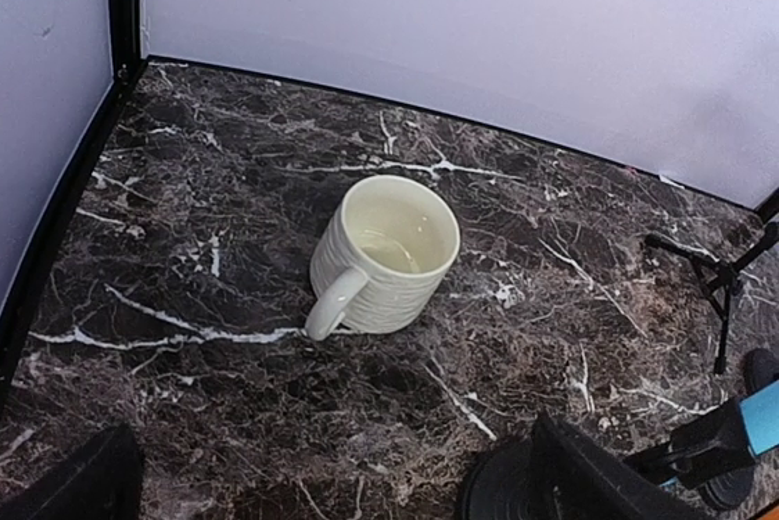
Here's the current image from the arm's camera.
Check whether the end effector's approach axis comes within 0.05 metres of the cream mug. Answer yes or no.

No

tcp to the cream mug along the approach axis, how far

0.202 metres

